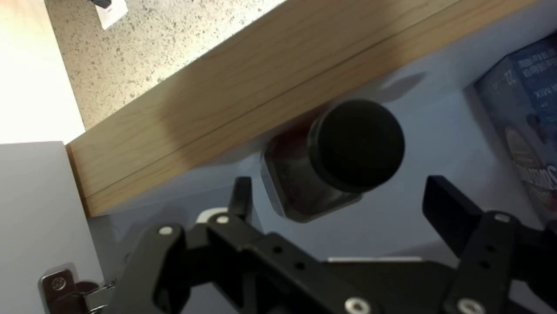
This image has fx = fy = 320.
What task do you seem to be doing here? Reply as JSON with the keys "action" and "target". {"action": "reaching to grasp", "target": "container with a black lid"}
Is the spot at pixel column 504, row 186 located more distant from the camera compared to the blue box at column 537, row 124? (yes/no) Yes.
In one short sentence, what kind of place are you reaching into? I am reaching into what looks like an open drawer or cupboard with a pale interior and a wooden edge.
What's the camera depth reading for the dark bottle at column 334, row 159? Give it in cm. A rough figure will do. 14 centimetres.
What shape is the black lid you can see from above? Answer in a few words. Round, like a disc.
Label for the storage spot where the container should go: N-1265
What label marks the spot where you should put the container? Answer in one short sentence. The container should go to the spot labelled N-1265.
